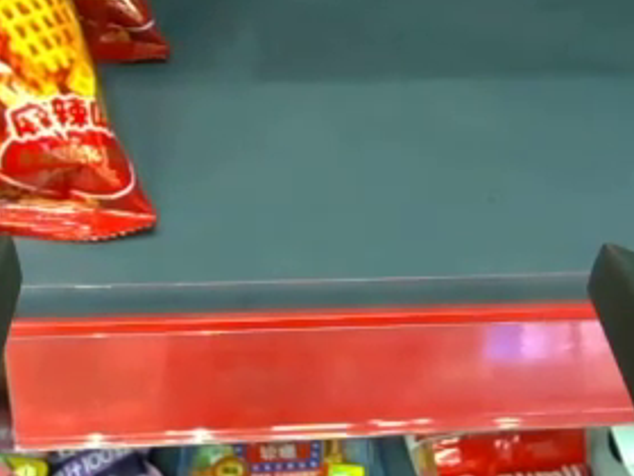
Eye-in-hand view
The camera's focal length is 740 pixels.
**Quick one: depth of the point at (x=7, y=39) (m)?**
0.212

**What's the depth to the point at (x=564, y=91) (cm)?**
33.6

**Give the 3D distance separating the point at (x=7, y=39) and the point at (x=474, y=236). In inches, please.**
6.2

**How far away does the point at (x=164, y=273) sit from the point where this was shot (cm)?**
22.5

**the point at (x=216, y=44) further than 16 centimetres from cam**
yes

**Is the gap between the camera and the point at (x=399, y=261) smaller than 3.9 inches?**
no

